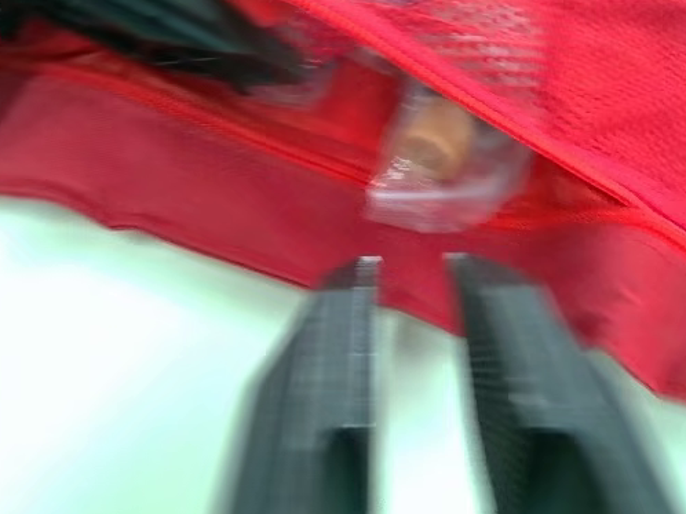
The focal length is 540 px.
Is it the surface at <573, 121> or the surface at <193, 354> that's closer to the camera? -> surface at <193, 354>
Depth to the surface at <460, 121>, please. (in centimeters) Digits only. -> 13.2
is the surface at <452, 189> further away than 7 centimeters from cam
Yes or no? -> Yes
How far into the scene is the surface at <186, 142>, counting from the camera in centimeters? Digits only. -> 13.8
how far away is the surface at <193, 354> from the surface at <186, 142>
(in centimeters) Digits only. -> 5.4
How far into the scene is the surface at <42, 35>, counting from the camera in centimeters? Digits only. -> 13.3
